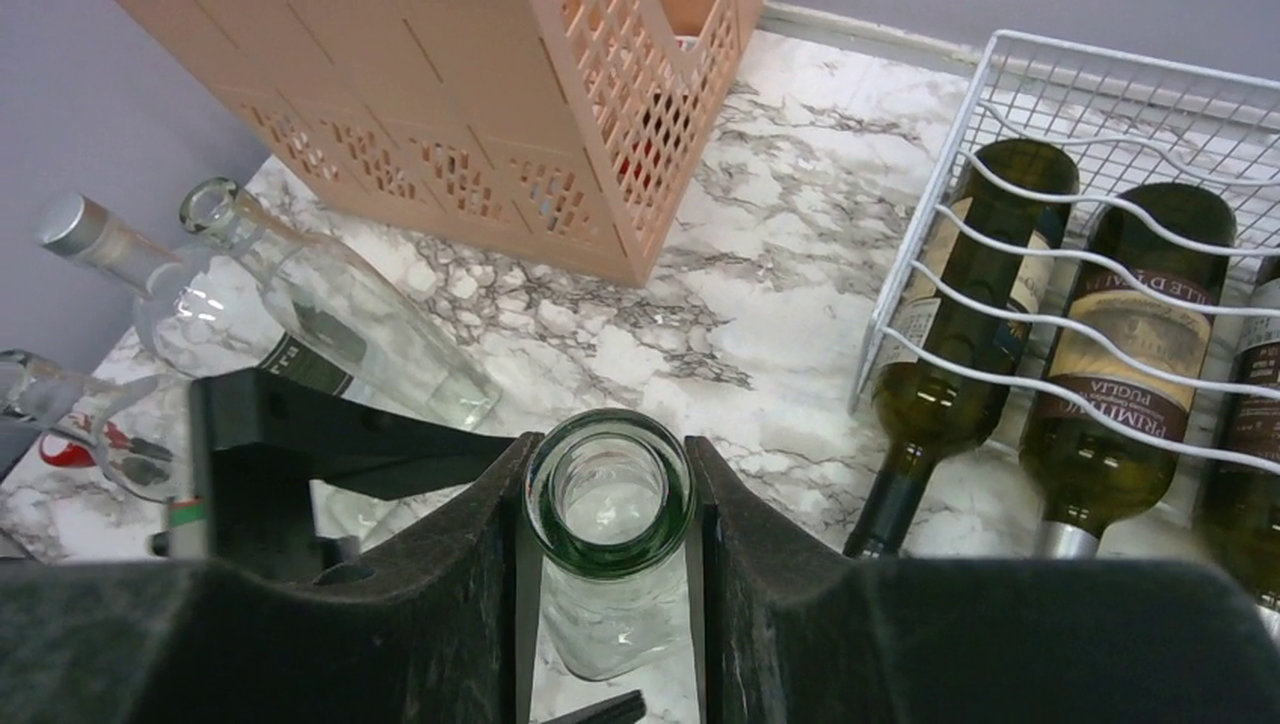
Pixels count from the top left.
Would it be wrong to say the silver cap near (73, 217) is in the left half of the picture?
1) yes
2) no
2
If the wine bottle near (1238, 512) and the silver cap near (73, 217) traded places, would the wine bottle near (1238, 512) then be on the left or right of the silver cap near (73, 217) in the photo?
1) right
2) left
2
